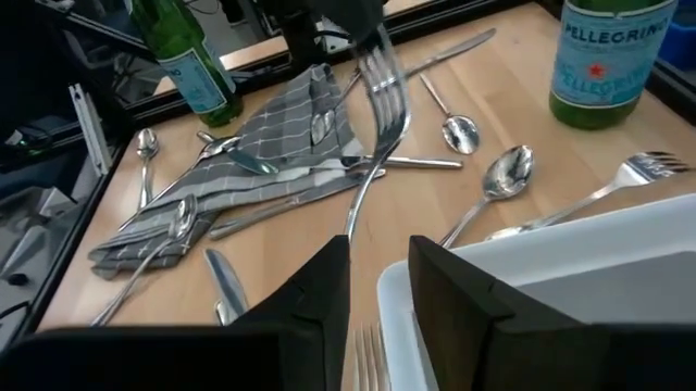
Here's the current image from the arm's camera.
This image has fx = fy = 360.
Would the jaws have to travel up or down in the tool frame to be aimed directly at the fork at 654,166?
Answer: Down.
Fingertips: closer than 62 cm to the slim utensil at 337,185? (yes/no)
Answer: Yes.
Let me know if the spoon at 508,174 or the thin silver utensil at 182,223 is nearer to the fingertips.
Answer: The spoon.
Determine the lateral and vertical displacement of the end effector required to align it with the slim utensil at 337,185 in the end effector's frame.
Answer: Left by 2.1 cm, then down by 7.6 cm.
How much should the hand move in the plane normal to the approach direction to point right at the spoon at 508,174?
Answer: Right by 14.4 cm, then down by 4.5 cm.
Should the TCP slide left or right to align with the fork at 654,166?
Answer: Right.
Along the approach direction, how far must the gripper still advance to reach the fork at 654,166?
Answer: 18.9 cm.
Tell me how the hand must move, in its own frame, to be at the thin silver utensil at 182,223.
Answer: Left by 20.5 cm, then down by 12.2 cm, then forward by 28.2 cm.
